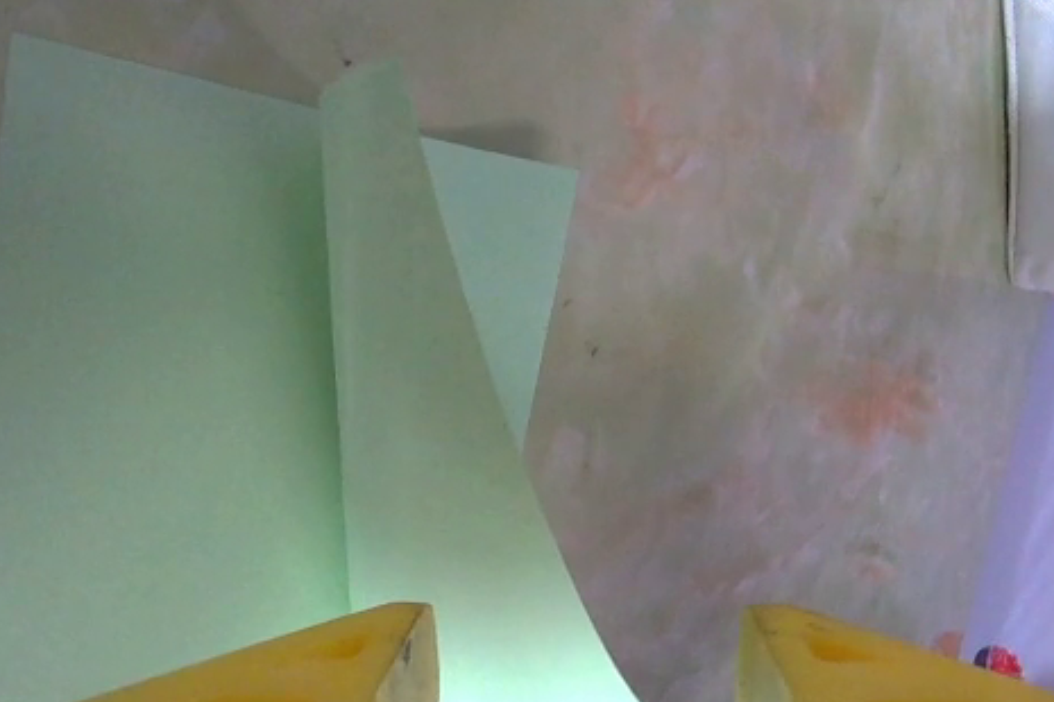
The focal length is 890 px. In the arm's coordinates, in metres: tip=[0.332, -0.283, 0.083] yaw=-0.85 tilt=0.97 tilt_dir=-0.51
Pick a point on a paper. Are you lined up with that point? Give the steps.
Paper: pixel (155, 497)
Spot straight below the gripper: (226, 447)
Error right in the picture ≈ -0.011 m
Error up in the picture ≈ -0.004 m
Picture right, in the arm's axes = (cos(yaw), sin(yaw)) = (cos(-0.85), sin(-0.85)) = (0.660, -0.751)
Picture up, in the arm's axes = (-sin(yaw), cos(yaw)) = (0.751, 0.660)
Move = error right * picture right + error up * picture up = -0.011 * (0.660, -0.751) + (-0.004) * (0.751, 0.660) = (-0.010, 0.006) m
Target = tip + move = (0.332, -0.283) + (-0.010, 0.006) = (0.322, -0.277) m
Length of the move = sqrt((-0.010)^2 + 0.006^2) = 0.012 m
Lined up (within 0.02 m)? 0.012 < 0.02, so yes
